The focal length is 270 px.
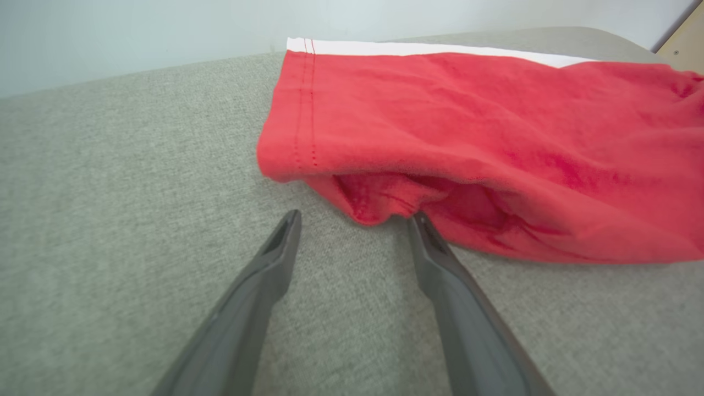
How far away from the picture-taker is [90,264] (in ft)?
0.278

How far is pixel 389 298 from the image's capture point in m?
0.087

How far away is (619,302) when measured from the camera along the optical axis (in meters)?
0.094

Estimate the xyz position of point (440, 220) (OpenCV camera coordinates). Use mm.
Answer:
(34, 12, 102)

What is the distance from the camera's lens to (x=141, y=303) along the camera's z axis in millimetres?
79

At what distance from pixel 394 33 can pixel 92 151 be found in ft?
1.388

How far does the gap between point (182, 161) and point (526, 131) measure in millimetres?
159

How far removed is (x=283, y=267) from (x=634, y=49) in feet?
1.515

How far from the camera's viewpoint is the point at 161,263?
0.087 m

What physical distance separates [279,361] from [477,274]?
7.1cm

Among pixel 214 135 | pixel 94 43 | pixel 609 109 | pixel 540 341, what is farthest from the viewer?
pixel 94 43

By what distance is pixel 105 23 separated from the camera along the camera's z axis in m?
0.256

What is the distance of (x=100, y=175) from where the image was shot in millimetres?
108

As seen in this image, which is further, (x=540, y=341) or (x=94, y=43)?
(x=94, y=43)

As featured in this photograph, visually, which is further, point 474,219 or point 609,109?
point 609,109

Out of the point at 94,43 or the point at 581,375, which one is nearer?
the point at 581,375

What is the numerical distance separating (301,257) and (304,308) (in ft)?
0.055

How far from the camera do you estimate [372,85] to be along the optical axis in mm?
147

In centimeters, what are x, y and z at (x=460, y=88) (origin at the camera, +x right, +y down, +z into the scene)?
(6.5, -6.0, 15.8)

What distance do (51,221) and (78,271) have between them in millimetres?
28

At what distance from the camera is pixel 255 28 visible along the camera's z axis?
0.326m

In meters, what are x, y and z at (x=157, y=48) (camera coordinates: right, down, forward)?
(-0.213, -0.158, 0.293)

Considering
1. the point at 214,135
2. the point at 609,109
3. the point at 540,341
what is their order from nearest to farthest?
the point at 540,341 < the point at 214,135 < the point at 609,109
